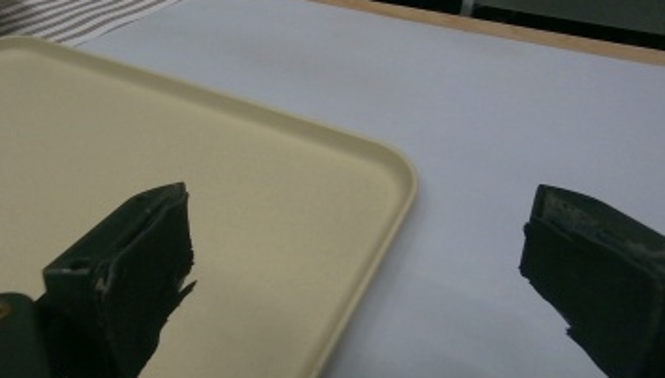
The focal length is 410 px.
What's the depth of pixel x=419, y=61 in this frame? About 13.6 inches
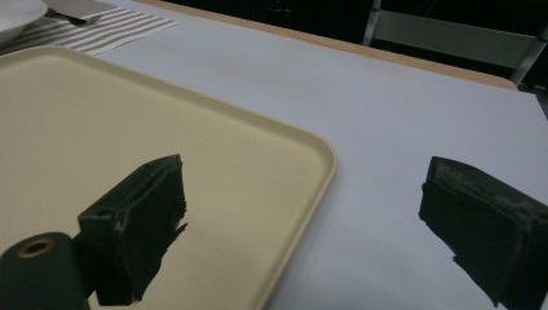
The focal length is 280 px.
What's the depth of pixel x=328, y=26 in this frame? About 65.3 inches
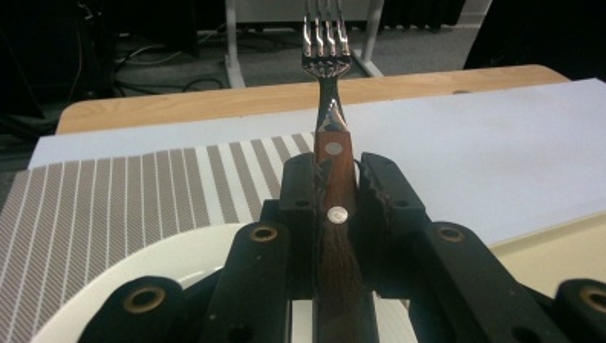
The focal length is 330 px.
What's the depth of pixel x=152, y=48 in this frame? About 70.2 inches
